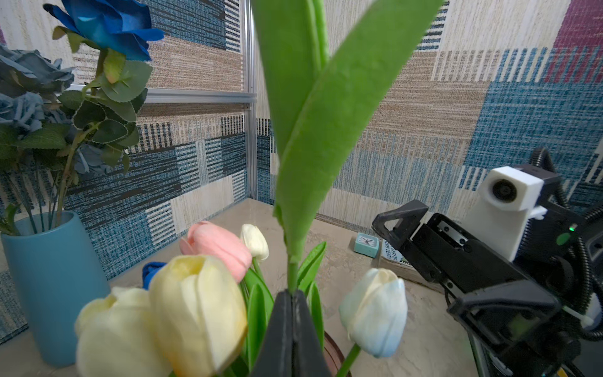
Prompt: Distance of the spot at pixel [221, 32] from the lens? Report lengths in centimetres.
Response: About 65.1 centimetres.

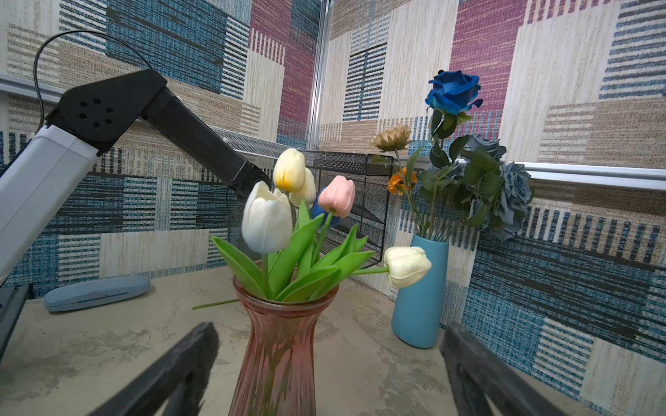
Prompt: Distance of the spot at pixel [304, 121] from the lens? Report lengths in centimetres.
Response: About 95.1 centimetres.

